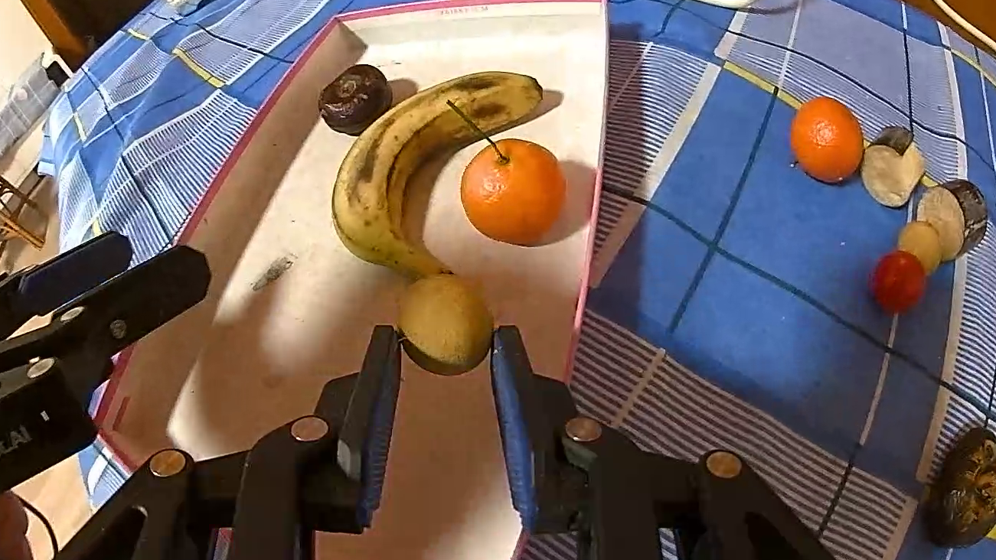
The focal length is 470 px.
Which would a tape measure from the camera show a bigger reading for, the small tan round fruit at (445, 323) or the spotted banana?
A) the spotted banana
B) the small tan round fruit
A
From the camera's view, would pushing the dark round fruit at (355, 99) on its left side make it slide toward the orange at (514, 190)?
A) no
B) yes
B
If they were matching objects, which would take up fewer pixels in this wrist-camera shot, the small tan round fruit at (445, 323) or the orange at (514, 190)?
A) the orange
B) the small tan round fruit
A
